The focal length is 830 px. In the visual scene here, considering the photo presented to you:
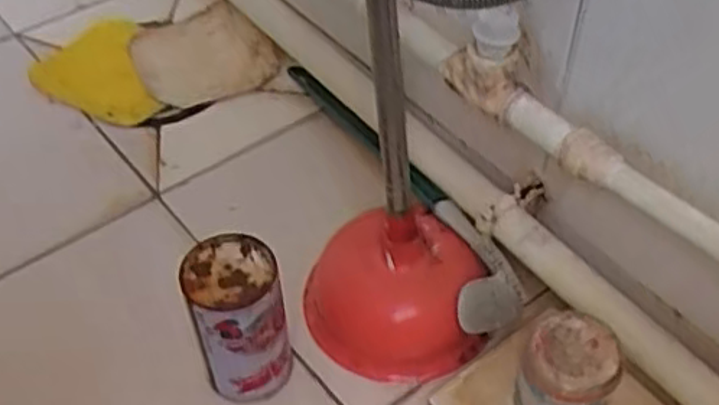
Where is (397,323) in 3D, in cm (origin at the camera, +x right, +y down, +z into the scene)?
(3.0, 9.5, 64.8)

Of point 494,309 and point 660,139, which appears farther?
point 494,309

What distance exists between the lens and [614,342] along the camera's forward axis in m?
0.519

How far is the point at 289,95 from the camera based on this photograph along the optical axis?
0.880 m

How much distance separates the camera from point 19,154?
2.786 feet

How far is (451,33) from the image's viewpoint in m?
0.671

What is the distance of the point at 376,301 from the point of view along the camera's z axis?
0.668 metres

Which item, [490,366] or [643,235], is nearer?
[490,366]

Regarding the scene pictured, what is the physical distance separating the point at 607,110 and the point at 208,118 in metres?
0.453

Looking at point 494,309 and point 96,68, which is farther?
point 96,68

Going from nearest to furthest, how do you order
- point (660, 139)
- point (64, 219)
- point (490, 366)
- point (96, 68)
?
point (660, 139) < point (490, 366) < point (64, 219) < point (96, 68)

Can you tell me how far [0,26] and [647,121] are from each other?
0.713m

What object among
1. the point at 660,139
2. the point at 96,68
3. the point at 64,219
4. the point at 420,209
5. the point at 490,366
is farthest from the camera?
the point at 96,68

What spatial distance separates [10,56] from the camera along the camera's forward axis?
0.921 m

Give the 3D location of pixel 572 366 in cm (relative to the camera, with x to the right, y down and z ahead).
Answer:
(13.5, 10.5, 51.9)

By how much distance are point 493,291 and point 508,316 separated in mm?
27

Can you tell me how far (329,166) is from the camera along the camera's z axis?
0.877 metres

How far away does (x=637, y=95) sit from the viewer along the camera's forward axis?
54.9cm

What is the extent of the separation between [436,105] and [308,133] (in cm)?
14.8

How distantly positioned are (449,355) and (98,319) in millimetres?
303

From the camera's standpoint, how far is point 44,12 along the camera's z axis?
0.929 meters

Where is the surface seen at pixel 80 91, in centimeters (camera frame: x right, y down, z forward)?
(-29.3, -11.6, 90.4)

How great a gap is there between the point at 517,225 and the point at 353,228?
0.140 metres
